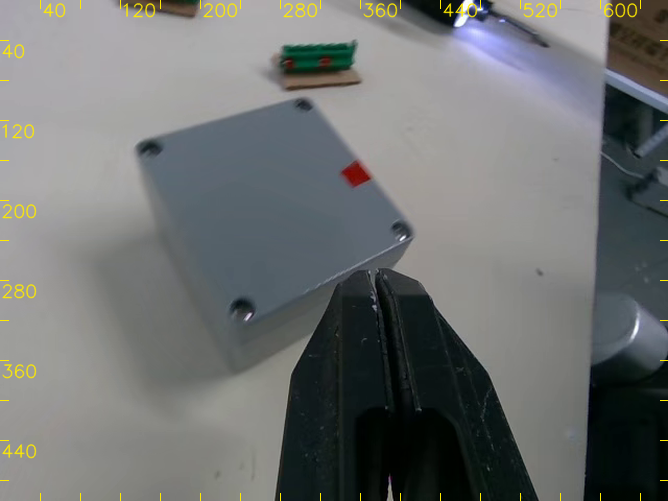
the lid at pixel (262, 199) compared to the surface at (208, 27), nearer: the lid at pixel (262, 199)
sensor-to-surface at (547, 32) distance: 34.9 cm
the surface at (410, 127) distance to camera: 24.9 cm
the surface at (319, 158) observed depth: 15.3 cm
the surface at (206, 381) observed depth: 15.1 cm
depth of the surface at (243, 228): 13.0 cm
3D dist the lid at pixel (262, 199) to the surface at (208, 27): 17.9 cm
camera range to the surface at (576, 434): 17.6 cm
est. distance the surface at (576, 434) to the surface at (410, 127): 18.1 cm
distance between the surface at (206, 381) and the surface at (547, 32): 38.4 cm
